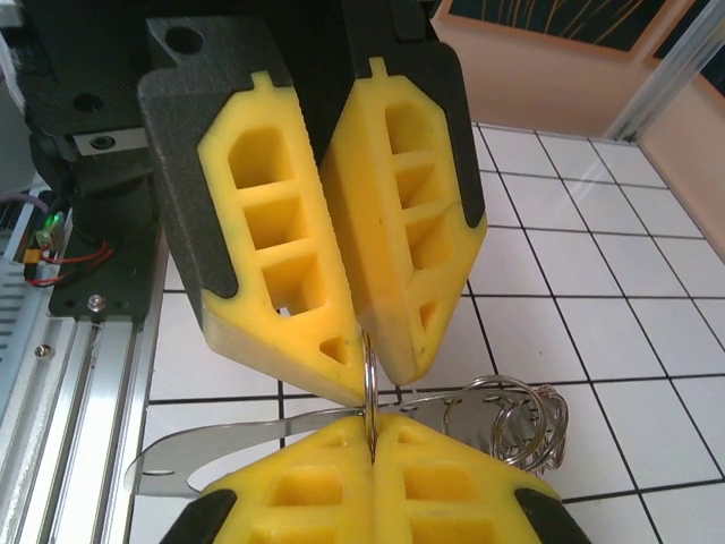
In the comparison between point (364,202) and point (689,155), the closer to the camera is point (364,202).
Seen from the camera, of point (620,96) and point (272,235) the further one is point (620,96).
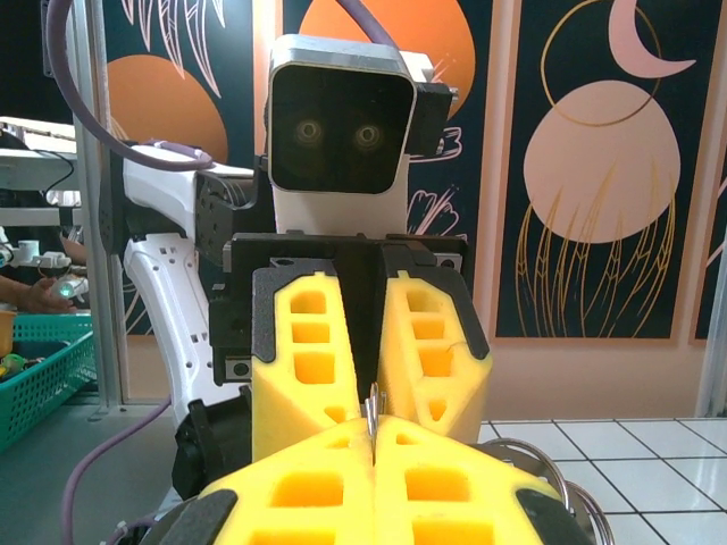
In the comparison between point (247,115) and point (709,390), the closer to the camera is point (247,115).
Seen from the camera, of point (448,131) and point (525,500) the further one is point (448,131).
